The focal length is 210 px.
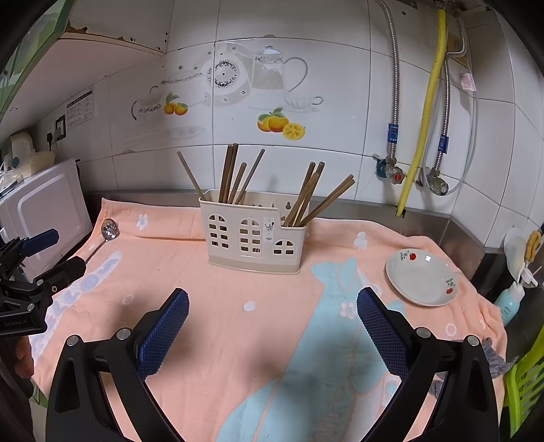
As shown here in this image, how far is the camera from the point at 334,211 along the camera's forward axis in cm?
45.6

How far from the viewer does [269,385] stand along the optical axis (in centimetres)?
21.8

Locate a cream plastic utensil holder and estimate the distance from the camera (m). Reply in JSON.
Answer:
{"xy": [253, 236], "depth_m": 0.372}

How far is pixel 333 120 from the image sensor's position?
0.377 metres

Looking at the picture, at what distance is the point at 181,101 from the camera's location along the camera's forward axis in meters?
0.374

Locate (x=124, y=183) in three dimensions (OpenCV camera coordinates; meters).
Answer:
(-0.427, -0.140, 0.488)

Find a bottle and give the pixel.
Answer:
[509, 300]

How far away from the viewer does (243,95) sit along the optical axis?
36.5 cm

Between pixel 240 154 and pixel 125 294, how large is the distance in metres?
0.379

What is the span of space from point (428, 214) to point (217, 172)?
0.540 m

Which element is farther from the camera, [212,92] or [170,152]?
[170,152]

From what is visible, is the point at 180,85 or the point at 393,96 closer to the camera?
the point at 393,96

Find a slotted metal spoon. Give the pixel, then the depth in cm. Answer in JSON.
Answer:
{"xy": [108, 231], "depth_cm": 46.8}

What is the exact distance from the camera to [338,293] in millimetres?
365

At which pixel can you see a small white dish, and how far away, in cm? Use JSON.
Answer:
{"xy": [421, 276], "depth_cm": 37.8}

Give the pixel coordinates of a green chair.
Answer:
(526, 380)

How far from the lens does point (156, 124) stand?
0.402 m

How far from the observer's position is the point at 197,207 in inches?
18.63

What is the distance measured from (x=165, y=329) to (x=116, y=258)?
47.2cm

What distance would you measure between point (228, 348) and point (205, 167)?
0.381 meters

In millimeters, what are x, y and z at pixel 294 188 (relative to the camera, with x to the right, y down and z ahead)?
(53, -97, 464)

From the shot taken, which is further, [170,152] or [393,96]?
[170,152]
